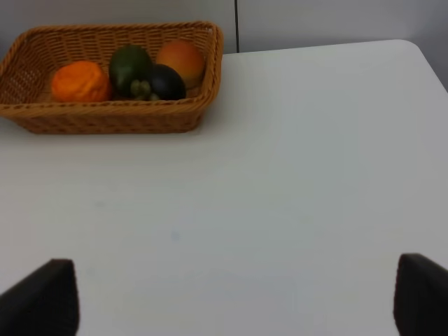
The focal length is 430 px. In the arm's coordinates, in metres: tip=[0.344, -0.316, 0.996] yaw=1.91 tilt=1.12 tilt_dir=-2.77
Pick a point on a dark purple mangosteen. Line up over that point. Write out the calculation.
Dark purple mangosteen: at (162, 82)
Spot straight below the gripper: below the picture
Error right in the picture ≈ -0.078 m
Error up in the picture ≈ 0.367 m
Picture right, in the arm's axes = (cos(yaw), sin(yaw)) = (cos(1.91), sin(1.91)) = (-0.333, 0.943)
Picture up, in the arm's axes = (-sin(yaw), cos(yaw)) = (-0.943, -0.333)
Move = error right · picture right + error up · picture up = -0.078 · (-0.333, 0.943) + 0.367 · (-0.943, -0.333) = (-0.320, -0.196) m
New position = tip + move = (0.344, -0.316) + (-0.320, -0.196) = (0.024, -0.512) m
Length of the move = √((-0.320)² + (-0.196)²) = 0.375 m
Lined up before moving (within 0.02 m)? 0.375 ≥ 0.02, so no
